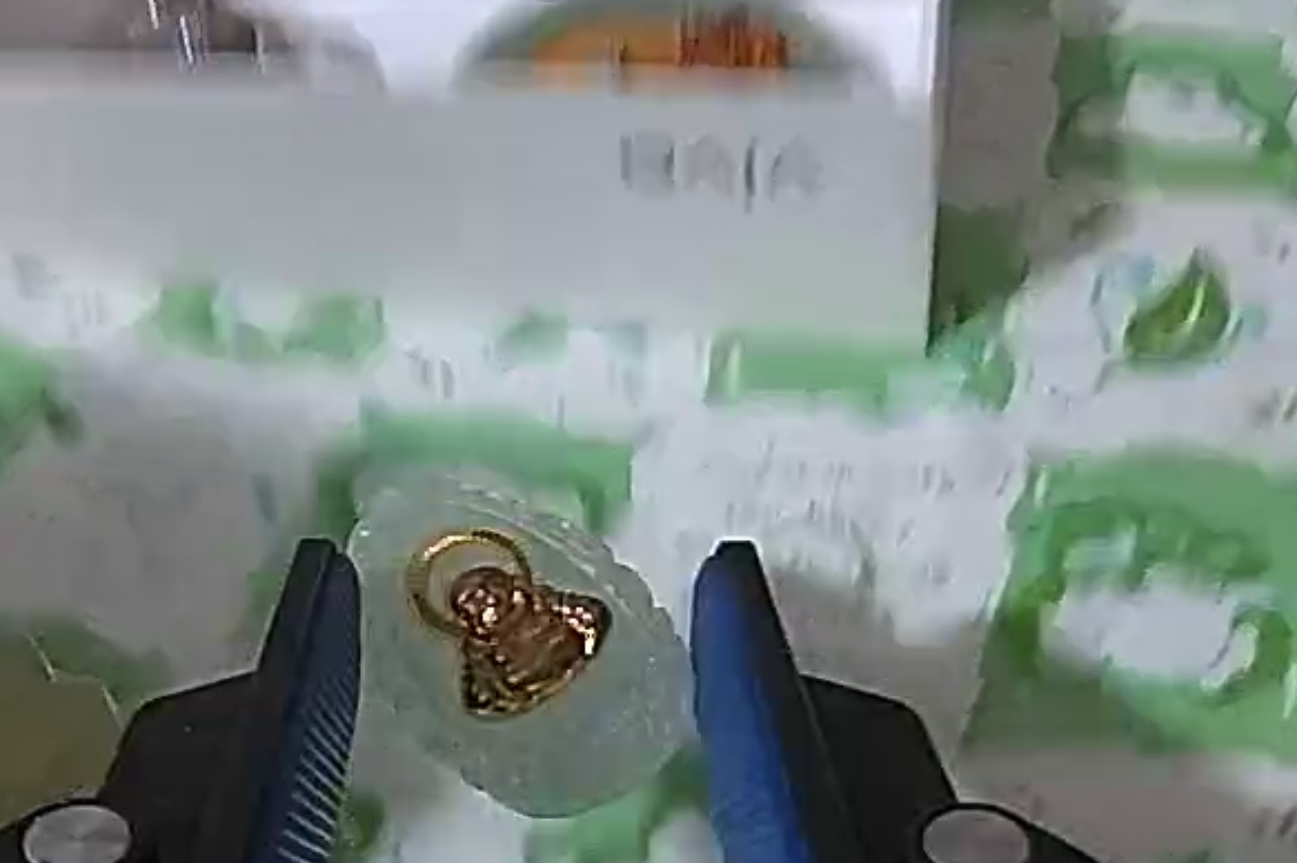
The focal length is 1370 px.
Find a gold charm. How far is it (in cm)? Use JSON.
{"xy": [526, 635], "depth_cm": 12.7}
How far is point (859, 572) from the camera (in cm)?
16.2
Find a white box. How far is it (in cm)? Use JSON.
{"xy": [5, 112], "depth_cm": 20.8}
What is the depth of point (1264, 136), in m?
0.20
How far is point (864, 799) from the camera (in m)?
0.08
